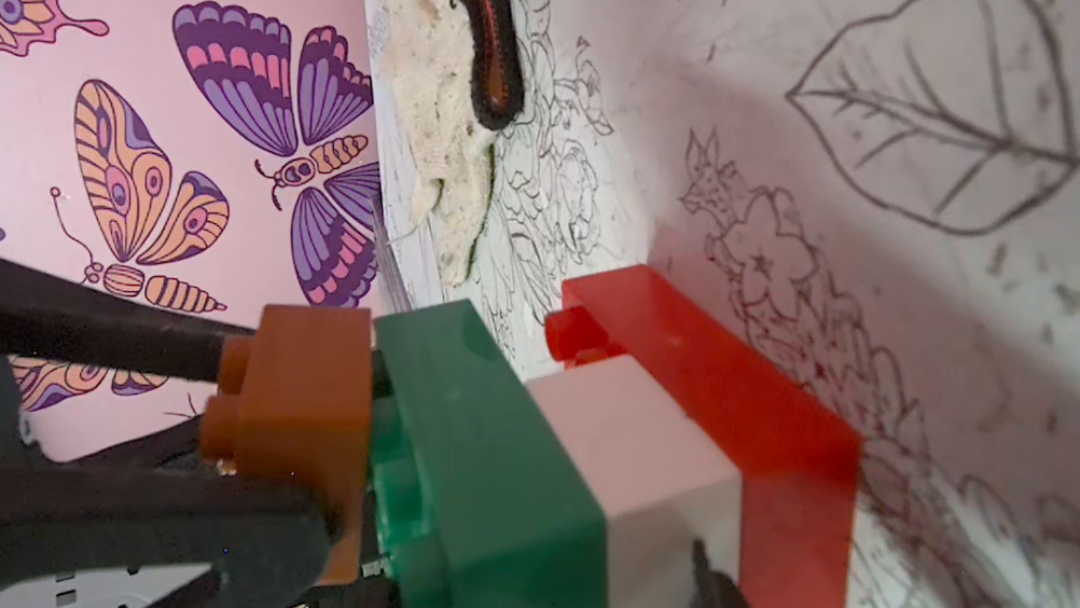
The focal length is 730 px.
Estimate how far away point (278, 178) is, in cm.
67.8
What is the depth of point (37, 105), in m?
0.583
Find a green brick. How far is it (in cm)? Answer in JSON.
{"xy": [490, 513], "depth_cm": 8.9}
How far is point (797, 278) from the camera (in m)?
0.108
